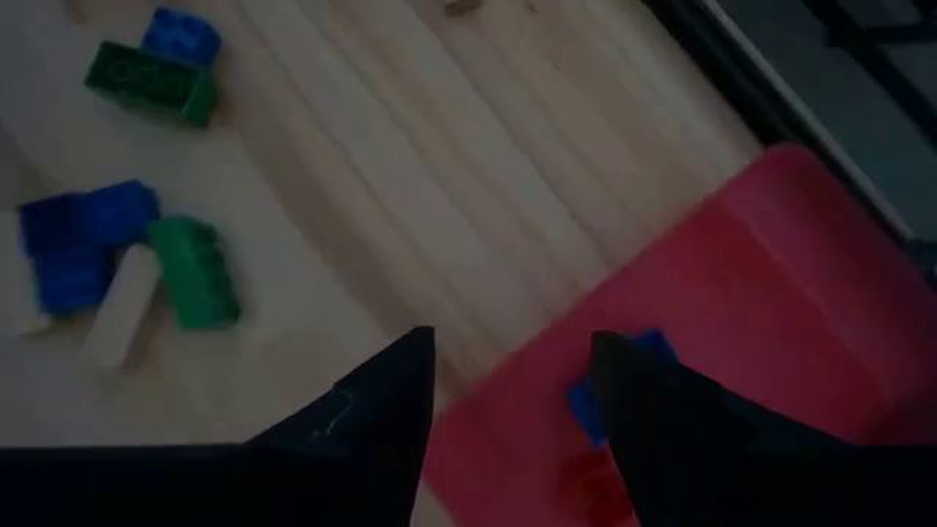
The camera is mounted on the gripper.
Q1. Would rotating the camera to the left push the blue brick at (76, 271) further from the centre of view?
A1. no

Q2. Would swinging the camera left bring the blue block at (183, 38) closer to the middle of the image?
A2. yes

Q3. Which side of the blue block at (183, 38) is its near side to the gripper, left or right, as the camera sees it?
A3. right

